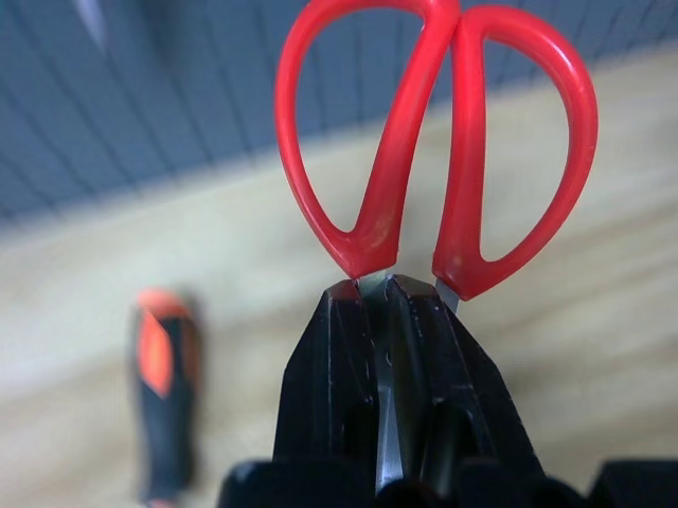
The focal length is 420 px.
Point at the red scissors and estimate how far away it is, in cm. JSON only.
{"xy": [366, 249], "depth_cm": 9.5}
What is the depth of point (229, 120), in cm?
23.1
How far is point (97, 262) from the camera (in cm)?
23.8
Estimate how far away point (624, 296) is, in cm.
19.5
